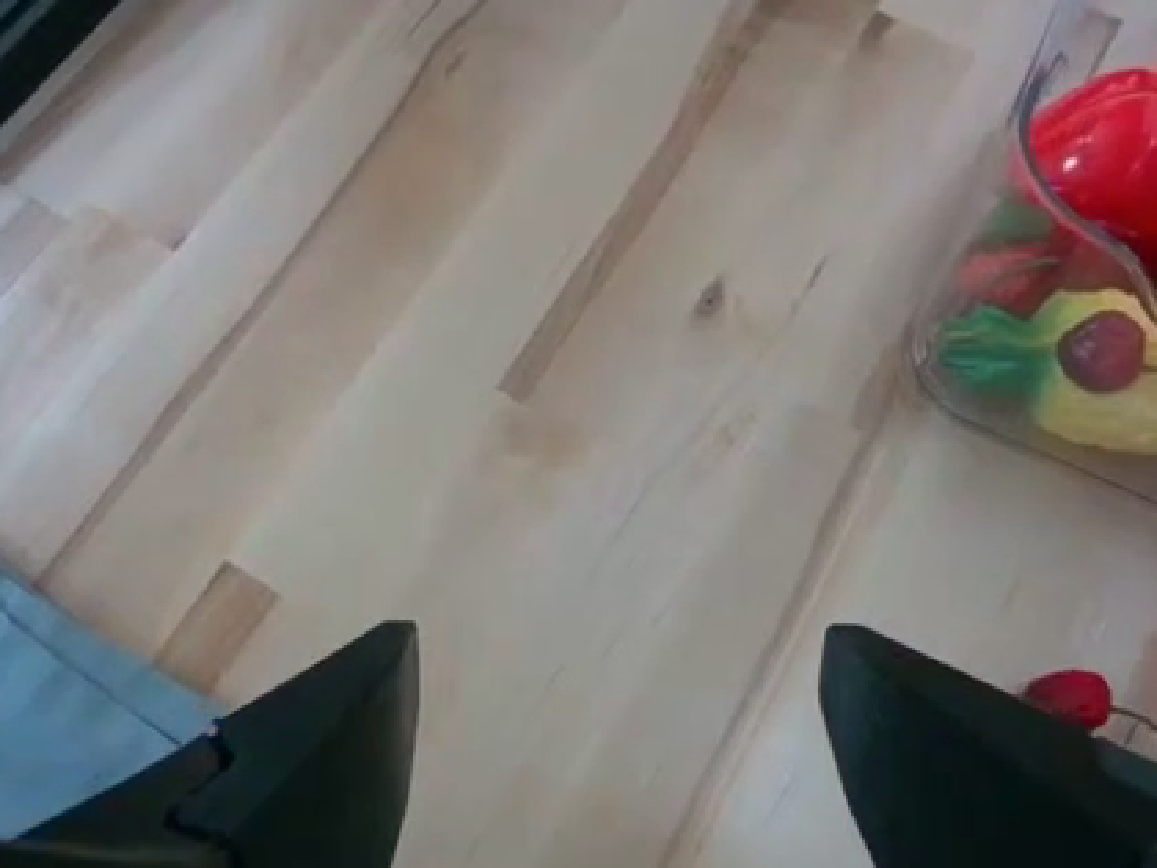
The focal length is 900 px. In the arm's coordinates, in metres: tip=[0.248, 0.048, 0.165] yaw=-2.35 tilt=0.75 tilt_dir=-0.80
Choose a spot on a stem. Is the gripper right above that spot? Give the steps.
Stem: at (1125, 712)
Going straight down, the gripper lands at: (569, 789)
Offset right in the image ≈ 0.166 m
Offset up in the image ≈ 0.021 m
Image right, in the arm's axes = (cos(yaw), sin(yaw)) = (cos(-2.35), sin(-2.35)) = (-0.703, -0.711)
Image up, in the arm's axes = (-sin(yaw), cos(yaw)) = (0.711, -0.703)
Move = offset right * image right + offset up * image up = 0.166 * (-0.703, -0.711) + 0.021 * (0.711, -0.703) = (-0.102, -0.133) m
New position = tip + move = (0.248, 0.048) + (-0.102, -0.133) = (0.146, -0.085) m
Distance to move = sqrt((-0.102)^2 + (-0.133)^2) = 0.168 m
Lined up (within 0.02 m)? 0.168 >= 0.02, so no
